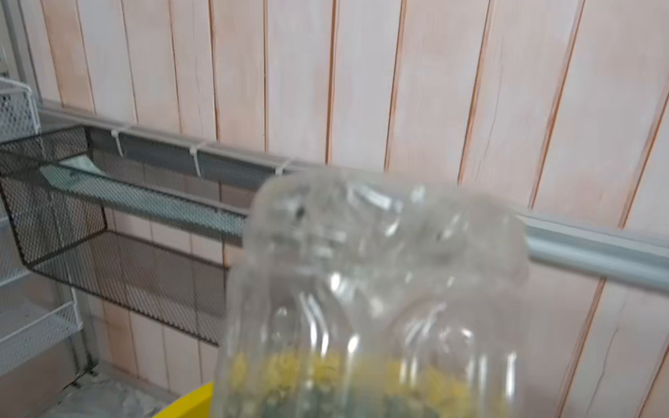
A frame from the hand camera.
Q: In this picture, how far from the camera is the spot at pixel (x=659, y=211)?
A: 14.1 inches.
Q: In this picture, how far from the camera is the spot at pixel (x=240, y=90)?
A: 19.6 inches.
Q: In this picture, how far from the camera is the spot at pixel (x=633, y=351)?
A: 15.5 inches.
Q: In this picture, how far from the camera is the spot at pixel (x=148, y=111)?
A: 22.0 inches.
